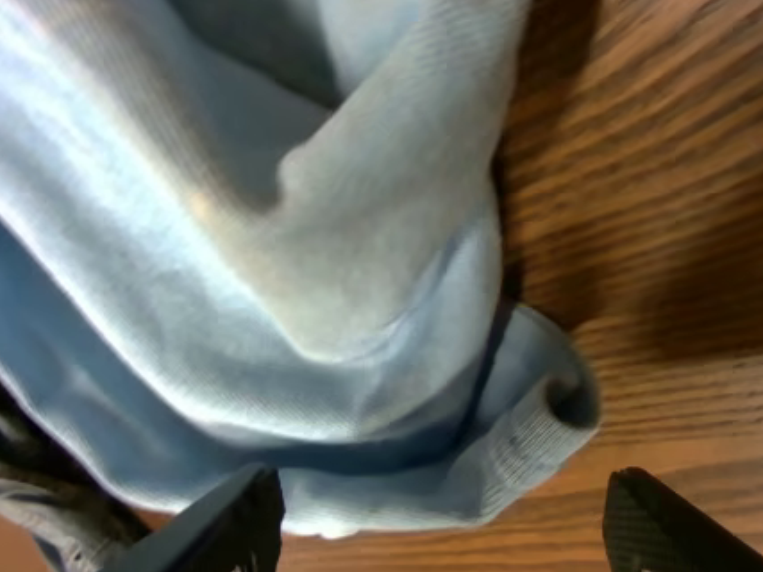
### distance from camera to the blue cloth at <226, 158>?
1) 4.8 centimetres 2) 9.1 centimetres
2

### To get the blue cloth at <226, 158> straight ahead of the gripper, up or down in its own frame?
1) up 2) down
1

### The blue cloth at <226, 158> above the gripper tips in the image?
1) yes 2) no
1

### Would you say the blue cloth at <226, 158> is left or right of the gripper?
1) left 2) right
1

